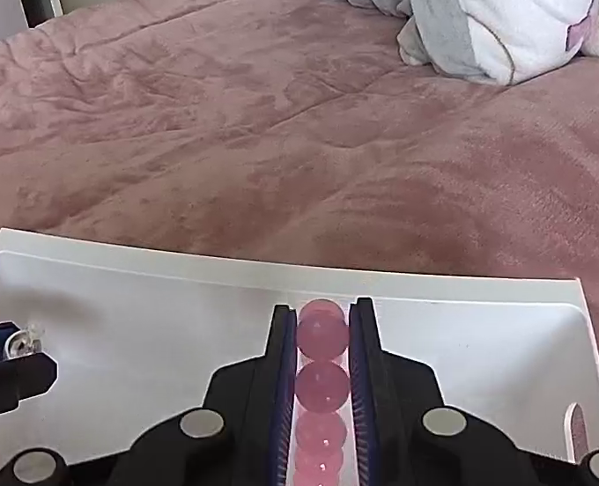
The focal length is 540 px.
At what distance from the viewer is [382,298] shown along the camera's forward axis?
23.3cm

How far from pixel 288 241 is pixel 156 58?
0.538 metres

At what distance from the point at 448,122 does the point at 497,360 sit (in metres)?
0.294

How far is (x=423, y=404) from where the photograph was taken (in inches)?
3.56

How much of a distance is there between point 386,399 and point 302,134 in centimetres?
46.4

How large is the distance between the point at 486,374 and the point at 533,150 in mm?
236

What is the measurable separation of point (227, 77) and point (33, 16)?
5.640 feet

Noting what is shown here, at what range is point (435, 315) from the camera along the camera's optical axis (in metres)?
0.239

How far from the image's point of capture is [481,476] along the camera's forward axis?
70 millimetres

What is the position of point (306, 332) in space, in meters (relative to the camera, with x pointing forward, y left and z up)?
(0.123, -0.001, -0.021)

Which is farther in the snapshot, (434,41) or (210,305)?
(434,41)

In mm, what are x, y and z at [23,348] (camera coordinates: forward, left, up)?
(210, 119, -48)

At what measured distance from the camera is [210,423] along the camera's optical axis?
0.084 meters

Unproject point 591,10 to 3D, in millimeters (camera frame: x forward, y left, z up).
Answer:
(513, -335, 260)

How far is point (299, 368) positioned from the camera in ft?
0.400

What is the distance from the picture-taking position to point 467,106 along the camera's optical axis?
53.9cm

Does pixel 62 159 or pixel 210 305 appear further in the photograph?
pixel 62 159

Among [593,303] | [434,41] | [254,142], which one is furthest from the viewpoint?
[434,41]

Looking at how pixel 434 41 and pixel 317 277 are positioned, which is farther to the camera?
pixel 434 41

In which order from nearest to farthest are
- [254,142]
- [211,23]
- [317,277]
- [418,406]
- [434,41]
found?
[418,406]
[317,277]
[254,142]
[434,41]
[211,23]

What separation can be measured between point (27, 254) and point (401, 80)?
1.643 ft

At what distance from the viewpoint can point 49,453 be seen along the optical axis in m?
0.075

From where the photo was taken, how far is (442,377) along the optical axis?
0.282 m
